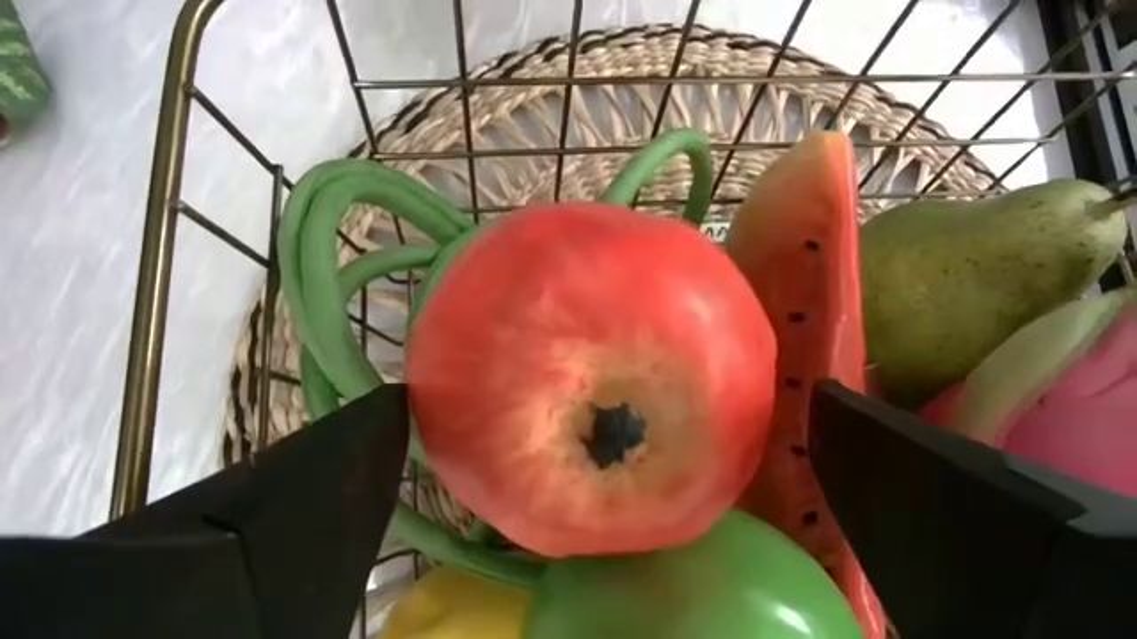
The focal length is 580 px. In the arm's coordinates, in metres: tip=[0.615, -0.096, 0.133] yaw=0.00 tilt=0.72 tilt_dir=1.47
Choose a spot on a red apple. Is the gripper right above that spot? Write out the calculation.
Red apple: at (596, 400)
Spot straight below the gripper: (623, 413)
Offset right in the picture ≈ -0.007 m
Offset up in the picture ≈ -0.001 m
Picture right, in the arm's axes = (cos(yaw), sin(yaw)) = (cos(0.00), sin(0.00)) = (1.000, 0.000)
Picture up, in the arm's axes = (-sin(yaw), cos(yaw)) = (0.000, 1.000)
Move = offset right * picture right + offset up * picture up = -0.007 * (1.000, 0.000) + (-0.001) * (0.000, 1.000) = (-0.007, -0.001) m
Target = tip + move = (0.615, -0.096) + (-0.007, -0.001) = (0.608, -0.097) m
Length of the move = sqrt((-0.007)^2 + (-0.001)^2) = 0.007 m
Lined up (within 0.02 m)? 0.007 < 0.02, so yes
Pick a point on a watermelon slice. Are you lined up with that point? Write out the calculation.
Watermelon slice: at (809, 304)
Spot straight below the gripper: (623, 413)
Offset right in the picture ≈ 0.051 m
Offset up in the picture ≈ 0.032 m
Picture right, in the arm's axes = (cos(yaw), sin(yaw)) = (cos(0.00), sin(0.00)) = (1.000, 0.000)
Picture up, in the arm's axes = (-sin(yaw), cos(yaw)) = (0.000, 1.000)
Move = offset right * picture right + offset up * picture up = 0.051 * (1.000, 0.000) + 0.032 * (0.000, 1.000) = (0.051, 0.032) m
Target = tip + move = (0.615, -0.096) + (0.051, 0.032) = (0.666, -0.064) m
Length of the move = sqrt(0.051^2 + 0.032^2) = 0.060 m
Lined up (within 0.02 m)? 0.060 >= 0.02, so no
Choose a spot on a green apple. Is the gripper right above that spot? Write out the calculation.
Green apple: at (691, 595)
Spot straight below the gripper: (623, 413)
Offset right in the picture ≈ 0.012 m
Offset up in the picture ≈ -0.031 m
Picture right, in the arm's axes = (cos(yaw), sin(yaw)) = (cos(0.00), sin(0.00)) = (1.000, 0.000)
Picture up, in the arm's axes = (-sin(yaw), cos(yaw)) = (0.000, 1.000)
Move = offset right * picture right + offset up * picture up = 0.012 * (1.000, 0.000) + (-0.031) * (0.000, 1.000) = (0.012, -0.031) m
Target = tip + move = (0.615, -0.096) + (0.012, -0.031) = (0.627, -0.127) m
Length of the move = sqrt(0.012^2 + (-0.031)^2) = 0.033 m
Lined up (within 0.02 m)? 0.033 >= 0.02, so no
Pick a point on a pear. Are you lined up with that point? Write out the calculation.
Pear: at (969, 258)
Spot straight below the gripper: (623, 413)
Offset right in the picture ≈ 0.105 m
Offset up in the picture ≈ 0.050 m
Picture right, in the arm's axes = (cos(yaw), sin(yaw)) = (cos(0.00), sin(0.00)) = (1.000, 0.000)
Picture up, in the arm's axes = (-sin(yaw), cos(yaw)) = (0.000, 1.000)
Move = offset right * picture right + offset up * picture up = 0.105 * (1.000, 0.000) + 0.050 * (0.000, 1.000) = (0.105, 0.050) m
Target = tip + move = (0.615, -0.096) + (0.105, 0.050) = (0.720, -0.046) m
Length of the move = sqrt(0.105^2 + 0.050^2) = 0.116 m
Lined up (within 0.02 m)? 0.116 >= 0.02, so no
